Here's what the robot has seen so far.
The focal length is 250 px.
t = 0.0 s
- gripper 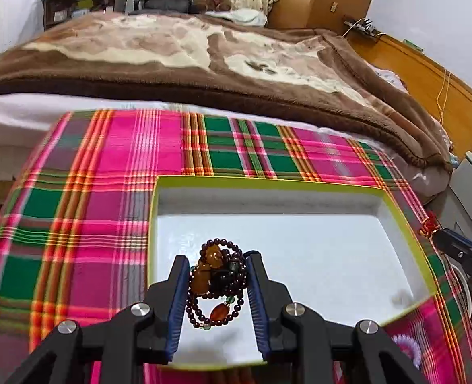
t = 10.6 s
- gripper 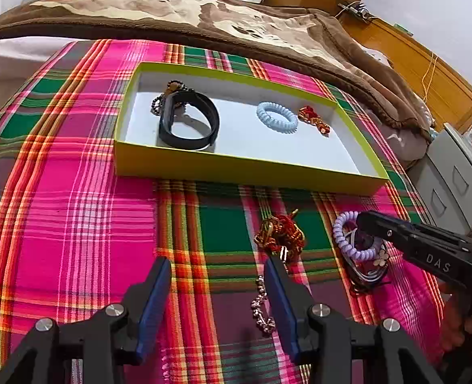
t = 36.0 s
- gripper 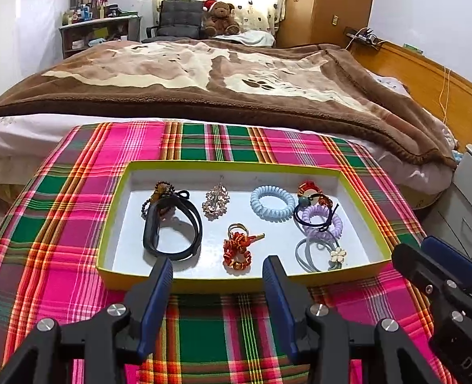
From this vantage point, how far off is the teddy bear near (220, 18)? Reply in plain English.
2006 mm or so.
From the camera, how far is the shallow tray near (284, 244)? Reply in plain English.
The camera is 250 mm from the shallow tray near (284, 244).
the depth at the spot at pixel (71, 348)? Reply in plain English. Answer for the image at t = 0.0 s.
Looks like 48 mm.
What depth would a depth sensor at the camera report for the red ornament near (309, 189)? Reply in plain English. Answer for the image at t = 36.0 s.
The red ornament near (309, 189) sits about 303 mm away.
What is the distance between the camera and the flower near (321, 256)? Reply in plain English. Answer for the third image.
About 244 mm.
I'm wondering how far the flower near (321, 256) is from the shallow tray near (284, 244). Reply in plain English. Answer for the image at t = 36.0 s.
42 mm or so.
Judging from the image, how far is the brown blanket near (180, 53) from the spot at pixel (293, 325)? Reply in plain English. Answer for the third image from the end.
Straight line: 809 mm.
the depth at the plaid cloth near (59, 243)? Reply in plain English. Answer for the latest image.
It's about 200 mm away.
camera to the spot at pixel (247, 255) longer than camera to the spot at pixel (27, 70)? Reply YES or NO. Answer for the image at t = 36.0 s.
NO
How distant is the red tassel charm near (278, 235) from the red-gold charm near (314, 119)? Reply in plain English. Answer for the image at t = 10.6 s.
About 206 mm, straight-line.
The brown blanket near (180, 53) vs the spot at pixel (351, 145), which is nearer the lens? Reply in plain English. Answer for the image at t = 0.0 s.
The spot at pixel (351, 145) sits closer.
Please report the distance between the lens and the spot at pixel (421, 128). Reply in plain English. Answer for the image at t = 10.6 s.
Roughly 694 mm.
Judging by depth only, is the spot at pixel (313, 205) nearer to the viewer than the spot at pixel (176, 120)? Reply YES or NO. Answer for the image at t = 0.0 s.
YES
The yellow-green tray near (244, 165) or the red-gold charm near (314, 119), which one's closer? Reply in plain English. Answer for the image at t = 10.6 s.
It's the yellow-green tray.
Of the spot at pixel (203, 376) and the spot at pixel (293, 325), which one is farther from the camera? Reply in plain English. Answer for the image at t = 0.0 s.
The spot at pixel (203, 376), it's more distant.
